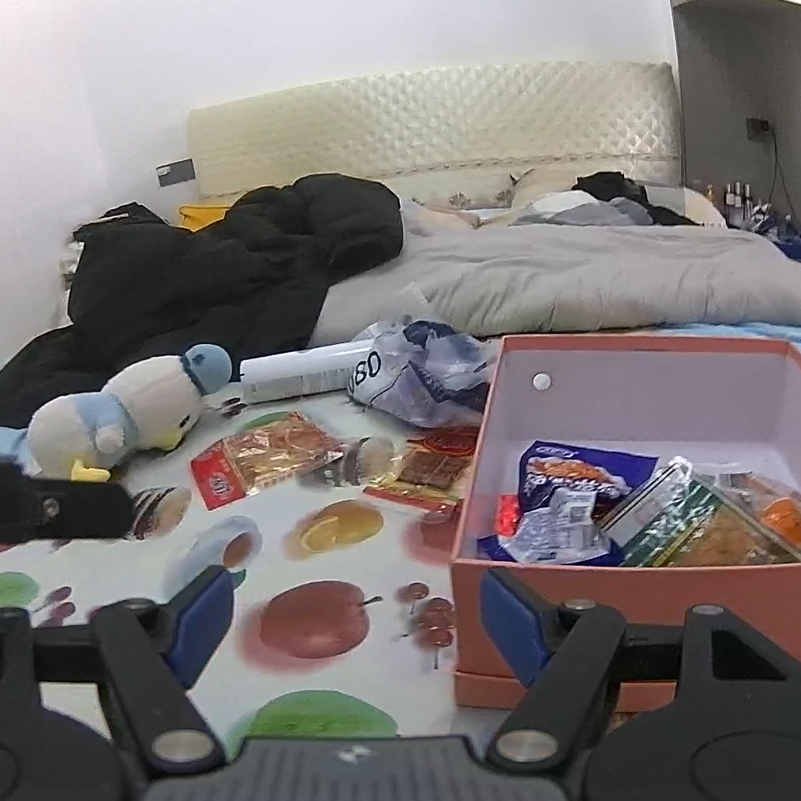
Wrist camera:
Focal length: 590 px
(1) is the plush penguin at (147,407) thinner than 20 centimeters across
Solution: Yes.
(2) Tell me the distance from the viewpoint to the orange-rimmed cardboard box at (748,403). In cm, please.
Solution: About 49.2 centimeters.
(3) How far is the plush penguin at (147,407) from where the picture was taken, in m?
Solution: About 0.641 meters.
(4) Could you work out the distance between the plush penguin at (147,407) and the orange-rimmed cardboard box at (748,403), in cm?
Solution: About 65.0 centimeters.
